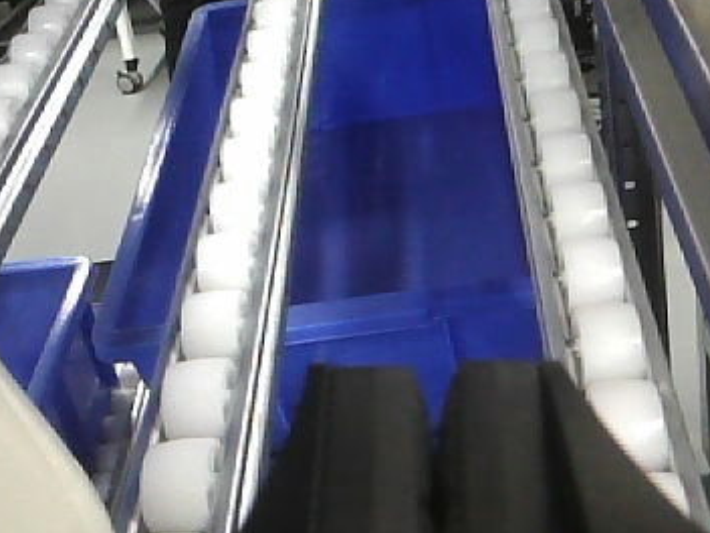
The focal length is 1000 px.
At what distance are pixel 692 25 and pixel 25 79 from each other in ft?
1.214

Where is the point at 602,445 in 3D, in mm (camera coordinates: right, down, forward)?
(24, 17, 98)

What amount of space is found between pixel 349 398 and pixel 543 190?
330mm

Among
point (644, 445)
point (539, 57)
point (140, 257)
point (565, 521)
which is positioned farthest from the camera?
point (140, 257)

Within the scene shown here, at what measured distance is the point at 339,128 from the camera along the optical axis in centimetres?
112.6

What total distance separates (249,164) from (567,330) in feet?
0.611

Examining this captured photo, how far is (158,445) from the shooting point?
361 millimetres

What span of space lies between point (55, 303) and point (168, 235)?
0.230 meters

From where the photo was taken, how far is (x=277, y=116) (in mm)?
511

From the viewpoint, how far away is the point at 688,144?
1.416 ft

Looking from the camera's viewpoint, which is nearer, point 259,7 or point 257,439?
point 257,439

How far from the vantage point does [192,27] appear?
1.027m

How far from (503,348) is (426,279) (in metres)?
0.218

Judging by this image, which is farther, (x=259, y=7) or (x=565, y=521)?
(x=259, y=7)

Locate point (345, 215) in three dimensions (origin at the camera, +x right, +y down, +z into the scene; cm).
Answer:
(-0.8, -5.1, 100.7)

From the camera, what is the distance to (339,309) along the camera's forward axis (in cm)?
70.9

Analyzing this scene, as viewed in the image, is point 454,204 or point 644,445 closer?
point 644,445

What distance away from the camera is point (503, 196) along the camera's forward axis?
97.8 cm

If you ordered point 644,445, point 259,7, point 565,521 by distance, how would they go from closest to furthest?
1. point 565,521
2. point 644,445
3. point 259,7

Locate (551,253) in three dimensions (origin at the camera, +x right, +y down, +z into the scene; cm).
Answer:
(7.7, -0.5, 39.3)

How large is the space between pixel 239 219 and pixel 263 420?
0.340 feet

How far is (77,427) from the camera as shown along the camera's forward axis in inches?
39.72

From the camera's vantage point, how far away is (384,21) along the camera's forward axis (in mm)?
1035
